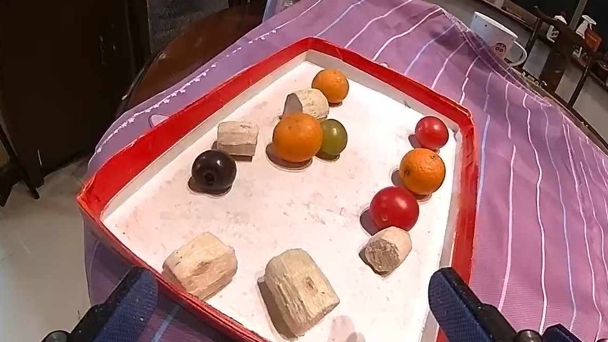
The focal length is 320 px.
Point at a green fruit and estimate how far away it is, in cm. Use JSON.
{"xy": [334, 142], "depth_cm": 23.7}
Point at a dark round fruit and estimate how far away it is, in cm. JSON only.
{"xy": [214, 168], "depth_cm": 19.1}
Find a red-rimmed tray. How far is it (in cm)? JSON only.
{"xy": [139, 201], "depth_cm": 18.4}
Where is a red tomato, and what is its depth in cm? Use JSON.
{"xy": [395, 206], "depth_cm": 18.9}
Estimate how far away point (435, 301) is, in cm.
10.0
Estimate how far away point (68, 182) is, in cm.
106.4
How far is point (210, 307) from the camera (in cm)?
12.0
